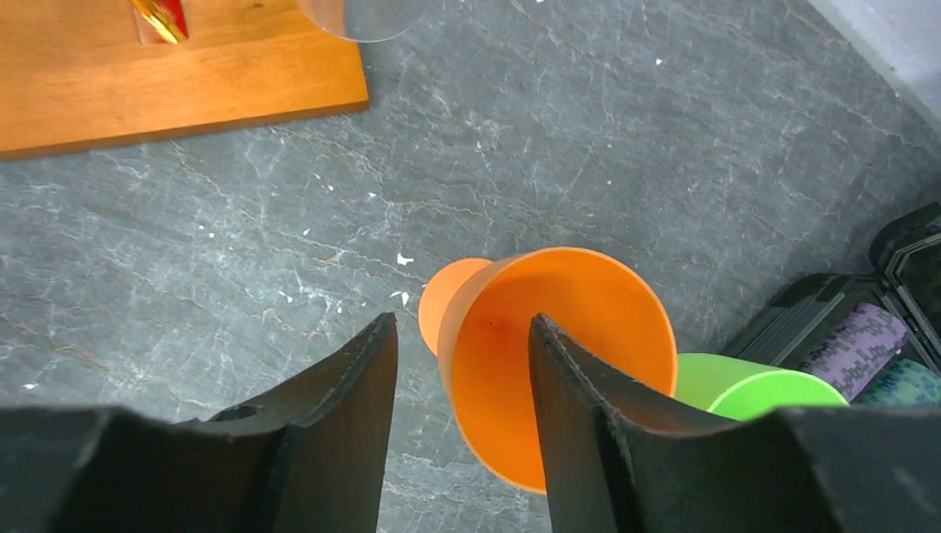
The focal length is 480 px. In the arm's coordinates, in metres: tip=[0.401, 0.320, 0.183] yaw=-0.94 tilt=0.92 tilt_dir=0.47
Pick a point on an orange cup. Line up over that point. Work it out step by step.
Orange cup: pixel (606, 300)
Spot straight below the gripper: (459, 320)
Offset right in the image ≈ 0.059 m
Offset up in the image ≈ 0.005 m
Image right, in the arm's axes = (cos(yaw), sin(yaw)) = (cos(-0.94), sin(-0.94)) = (0.590, -0.808)
Image up, in the arm's axes = (-sin(yaw), cos(yaw)) = (0.808, 0.590)
Move = offset right * image right + offset up * image up = 0.059 * (0.590, -0.808) + 0.005 * (0.808, 0.590) = (0.039, -0.045) m
Target = tip + move = (0.401, 0.320) + (0.039, -0.045) = (0.440, 0.275) m
Distance to move = sqrt(0.039^2 + (-0.045)^2) = 0.060 m
Lined up before moving (within 0.02 m)? 0.060 >= 0.02, so no
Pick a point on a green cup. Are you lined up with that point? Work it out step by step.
Green cup: pixel (736, 388)
Spot straight below the gripper: (459, 320)
Offset right in the image ≈ 0.104 m
Offset up in the image ≈ -0.027 m
Image right, in the arm's axes = (cos(yaw), sin(yaw)) = (cos(-0.94), sin(-0.94)) = (0.590, -0.808)
Image up, in the arm's axes = (-sin(yaw), cos(yaw)) = (0.808, 0.590)
Move = offset right * image right + offset up * image up = 0.104 * (0.590, -0.808) + (-0.027) * (0.808, 0.590) = (0.040, -0.100) m
Target = tip + move = (0.401, 0.320) + (0.040, -0.100) = (0.441, 0.220) m
Distance to move = sqrt(0.040^2 + (-0.100)^2) = 0.108 m
Lined up (within 0.02 m)? 0.108 >= 0.02, so no
